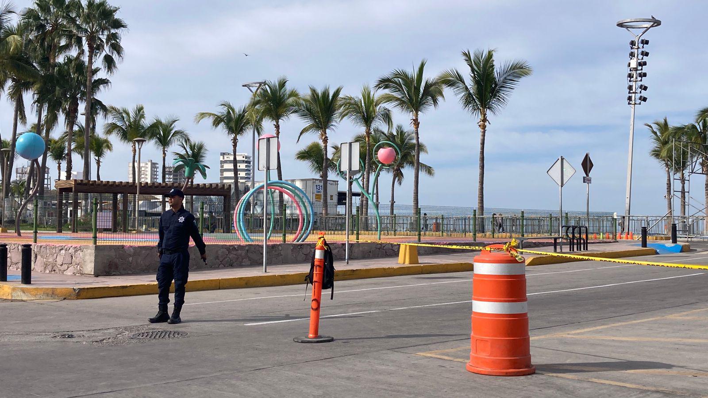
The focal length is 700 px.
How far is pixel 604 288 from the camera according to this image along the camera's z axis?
14219mm

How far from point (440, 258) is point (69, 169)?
33761 mm

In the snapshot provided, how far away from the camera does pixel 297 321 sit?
386 inches

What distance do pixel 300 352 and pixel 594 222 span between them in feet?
108

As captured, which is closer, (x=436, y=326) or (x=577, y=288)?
(x=436, y=326)

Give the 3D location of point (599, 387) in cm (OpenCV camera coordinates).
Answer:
(199, 153, 568)

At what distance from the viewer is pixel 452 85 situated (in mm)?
36594

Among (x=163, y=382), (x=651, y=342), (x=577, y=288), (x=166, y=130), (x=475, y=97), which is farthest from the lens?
(x=166, y=130)

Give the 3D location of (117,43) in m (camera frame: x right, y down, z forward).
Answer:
(-15.31, -10.05, 45.19)

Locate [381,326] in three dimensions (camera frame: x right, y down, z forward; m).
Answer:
(0.36, 1.68, 9.23)

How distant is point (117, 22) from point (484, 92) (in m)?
24.0

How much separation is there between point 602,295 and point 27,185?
4329 centimetres

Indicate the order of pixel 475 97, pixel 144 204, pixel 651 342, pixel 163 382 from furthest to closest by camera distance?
pixel 144 204, pixel 475 97, pixel 651 342, pixel 163 382

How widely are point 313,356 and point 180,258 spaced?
331 centimetres

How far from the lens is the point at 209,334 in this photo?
865 cm

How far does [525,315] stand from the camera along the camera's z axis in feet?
20.2

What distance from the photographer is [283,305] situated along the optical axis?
38.9ft

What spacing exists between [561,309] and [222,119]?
42640mm

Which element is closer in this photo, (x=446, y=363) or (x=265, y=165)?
(x=446, y=363)

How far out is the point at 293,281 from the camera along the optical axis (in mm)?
16172

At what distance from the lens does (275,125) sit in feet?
147

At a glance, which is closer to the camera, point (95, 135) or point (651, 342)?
point (651, 342)

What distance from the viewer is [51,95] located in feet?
145
